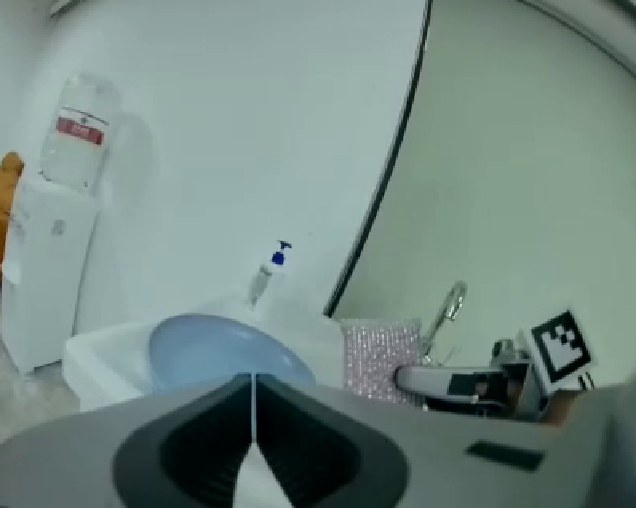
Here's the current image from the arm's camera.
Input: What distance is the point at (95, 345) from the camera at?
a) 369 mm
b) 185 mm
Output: b
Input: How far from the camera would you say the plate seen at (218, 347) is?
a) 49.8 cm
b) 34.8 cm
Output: b
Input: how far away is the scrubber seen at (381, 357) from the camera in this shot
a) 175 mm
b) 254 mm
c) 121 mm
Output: b
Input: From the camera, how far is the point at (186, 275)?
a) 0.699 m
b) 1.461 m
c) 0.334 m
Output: a
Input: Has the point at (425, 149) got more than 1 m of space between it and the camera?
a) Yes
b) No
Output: b
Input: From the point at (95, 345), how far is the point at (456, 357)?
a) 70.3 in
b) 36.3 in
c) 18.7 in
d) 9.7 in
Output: b
